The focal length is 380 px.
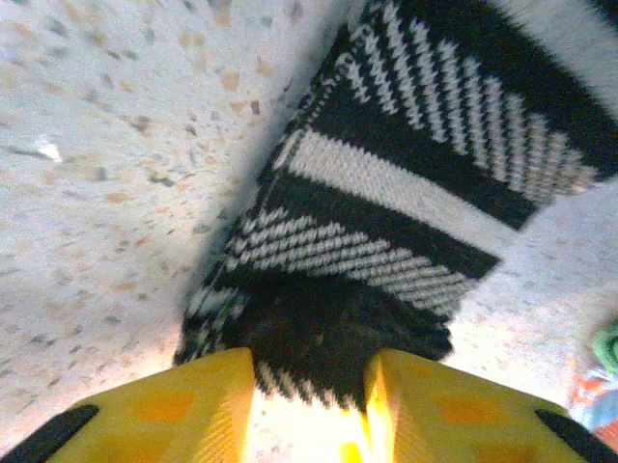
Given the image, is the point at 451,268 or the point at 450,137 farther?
the point at 451,268

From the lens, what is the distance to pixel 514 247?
135mm

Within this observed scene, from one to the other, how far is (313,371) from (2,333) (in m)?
0.08

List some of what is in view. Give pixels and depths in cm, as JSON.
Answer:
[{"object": "black sock", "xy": [406, 183], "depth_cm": 9.4}]

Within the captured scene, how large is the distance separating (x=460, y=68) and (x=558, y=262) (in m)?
0.11

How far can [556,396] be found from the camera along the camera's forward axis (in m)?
0.25

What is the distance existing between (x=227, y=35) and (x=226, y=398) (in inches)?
2.68

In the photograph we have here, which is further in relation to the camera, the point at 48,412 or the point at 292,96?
the point at 48,412

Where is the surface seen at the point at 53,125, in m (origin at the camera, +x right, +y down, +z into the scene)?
(-0.048, -0.020, 0.070)

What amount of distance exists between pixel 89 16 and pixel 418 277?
0.10 m

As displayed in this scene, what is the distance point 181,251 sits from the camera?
0.310 ft

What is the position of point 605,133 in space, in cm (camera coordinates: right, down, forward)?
(8.0, -2.6, 10.0)

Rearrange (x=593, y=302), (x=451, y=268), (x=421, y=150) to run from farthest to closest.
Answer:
(x=593, y=302), (x=451, y=268), (x=421, y=150)

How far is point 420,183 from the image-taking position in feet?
0.31

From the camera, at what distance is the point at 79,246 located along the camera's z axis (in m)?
0.09

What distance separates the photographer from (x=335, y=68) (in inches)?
2.99

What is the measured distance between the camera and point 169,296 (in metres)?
0.10

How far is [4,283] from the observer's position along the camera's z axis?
8.5cm
